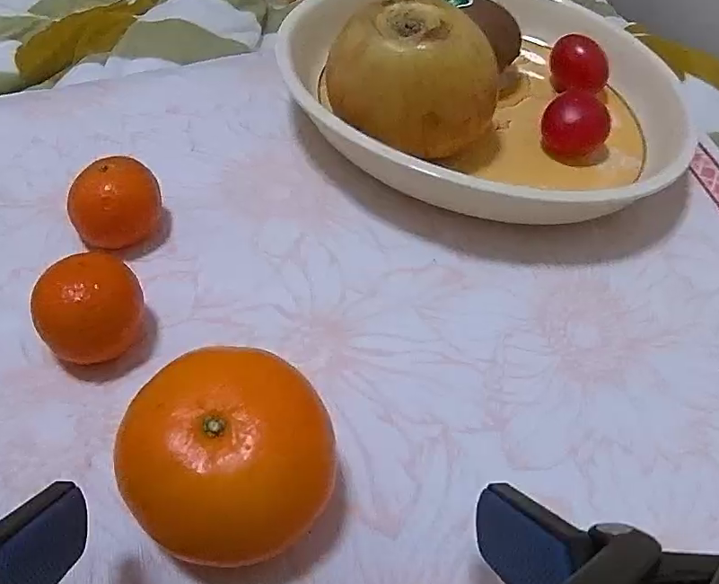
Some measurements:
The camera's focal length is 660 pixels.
<question>In terms of depth, which comes first from the camera: the cream oval dish @ 663,174 or the kiwi @ 497,22?</question>
<answer>the cream oval dish</answer>
<question>In terms of depth, which comes first from the camera: the yellow-brown apple @ 412,80 or pixel 642,96?</question>
<answer>the yellow-brown apple @ 412,80</answer>
<question>In terms of depth, which comes first from the camera: pixel 609,241 or pixel 212,327?</question>
<answer>pixel 212,327</answer>
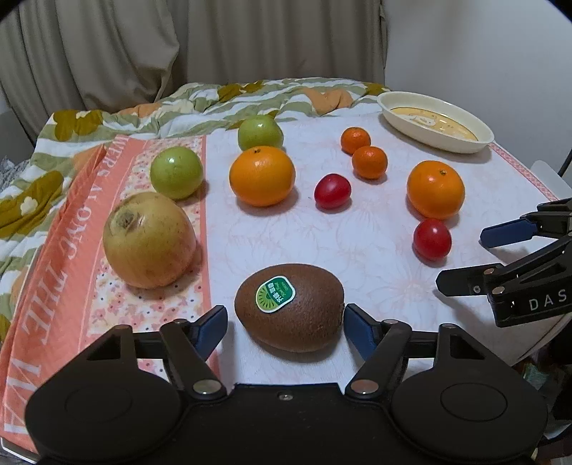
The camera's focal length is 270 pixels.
<question>In terms of depth, which comes first from the camera: pixel 340,222 or pixel 289,376?</question>
<answer>pixel 289,376</answer>
<question>In terms of depth, which comes first from the camera: the kiwi @ 290,307 or pixel 236,22?</question>
<answer>the kiwi @ 290,307</answer>
<question>In terms of depth, which comes first from the camera: pixel 193,129 or pixel 509,282?</question>
<answer>pixel 509,282</answer>
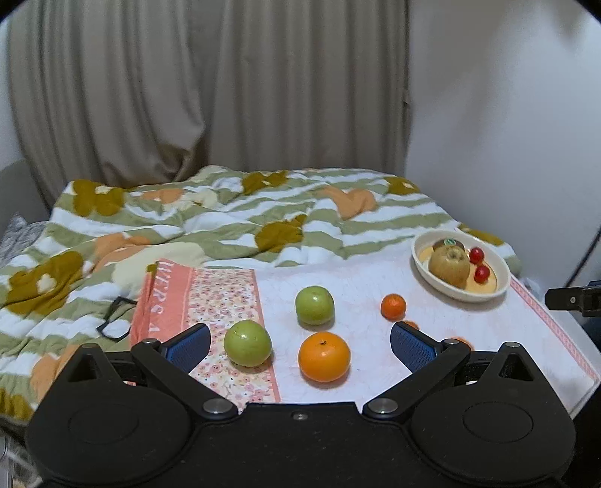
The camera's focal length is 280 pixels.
<question>In terms of depth, which comes first from the camera: the white wall @ 507,131 or the cloth @ 361,285?</question>
<answer>the cloth</answer>
<question>In terms of depth, which comes first from the camera: pixel 82,284 or the striped floral duvet @ 225,217?</question>
<answer>pixel 82,284</answer>
<question>In terms of depth, which comes first from the camera: pixel 243,294 or pixel 284,54?</question>
<answer>pixel 243,294</answer>
